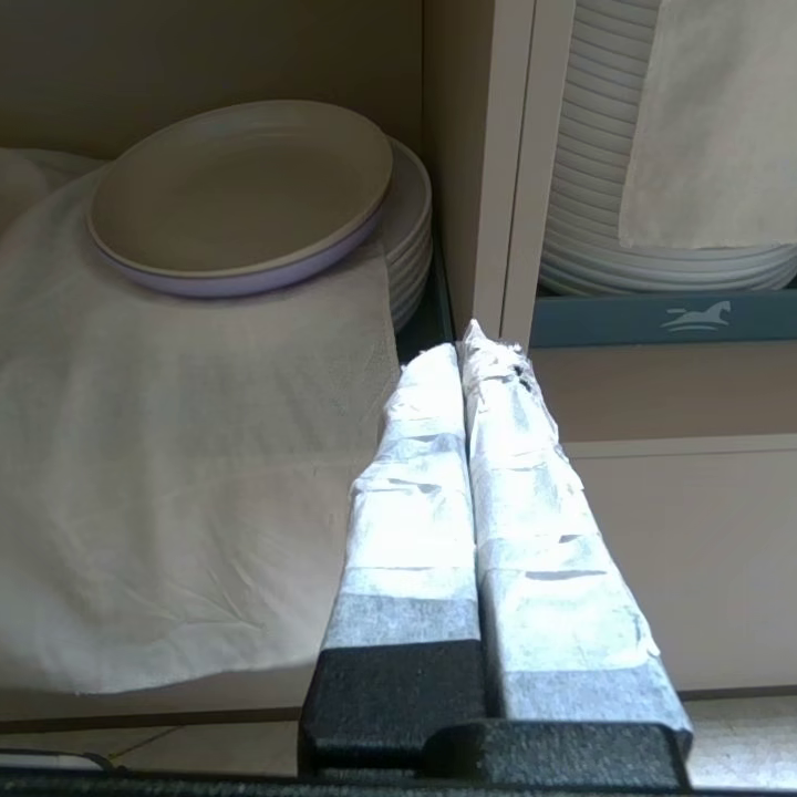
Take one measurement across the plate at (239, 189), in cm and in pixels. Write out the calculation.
Actual size ≈ 18.3 cm
Endpoints: (94, 196), (387, 183)
Size in pixels = sqrt((387 - 94)^2 + (196 - 183)^2) = 293 px
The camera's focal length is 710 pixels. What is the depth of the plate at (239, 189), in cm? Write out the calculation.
Depth = focal length * actual size / size in pixels = 710 * 18.3 / 293 = 44.3 cm
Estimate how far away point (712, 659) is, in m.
0.61
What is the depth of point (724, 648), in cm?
59.3
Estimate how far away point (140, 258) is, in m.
0.41
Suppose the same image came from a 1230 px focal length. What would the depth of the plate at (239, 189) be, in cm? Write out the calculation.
Depth = focal length * actual size / size in pixels = 1230 * 18.3 / 293 = 76.8 cm
